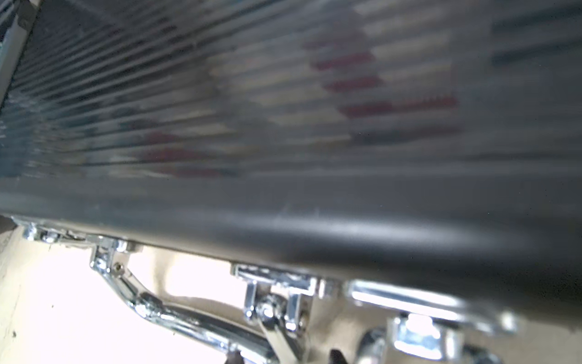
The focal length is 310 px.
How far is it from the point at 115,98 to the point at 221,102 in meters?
0.060

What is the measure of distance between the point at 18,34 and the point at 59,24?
0.522 ft

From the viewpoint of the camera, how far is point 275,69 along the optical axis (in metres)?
0.086

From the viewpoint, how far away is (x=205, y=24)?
0.110m

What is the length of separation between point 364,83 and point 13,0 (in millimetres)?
426

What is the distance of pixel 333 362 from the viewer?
0.088 meters

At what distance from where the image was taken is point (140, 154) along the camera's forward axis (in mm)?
102

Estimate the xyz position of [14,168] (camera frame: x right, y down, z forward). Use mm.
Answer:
(-146, -6, 160)

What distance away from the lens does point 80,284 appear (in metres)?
0.200

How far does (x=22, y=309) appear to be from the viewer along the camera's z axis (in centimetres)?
22.9

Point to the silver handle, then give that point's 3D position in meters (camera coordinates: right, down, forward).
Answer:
(183, 319), at (-0.049, 0.059, 0.138)

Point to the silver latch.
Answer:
[421,334]

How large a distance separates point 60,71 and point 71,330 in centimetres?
14.6

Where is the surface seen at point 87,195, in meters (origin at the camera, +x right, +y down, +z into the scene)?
(-0.070, 0.004, 0.105)

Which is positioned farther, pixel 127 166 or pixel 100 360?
pixel 100 360

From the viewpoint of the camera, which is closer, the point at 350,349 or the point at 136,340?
the point at 350,349

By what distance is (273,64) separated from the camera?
0.087 m

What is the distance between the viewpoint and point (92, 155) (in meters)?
0.118

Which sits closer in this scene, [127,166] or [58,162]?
[127,166]
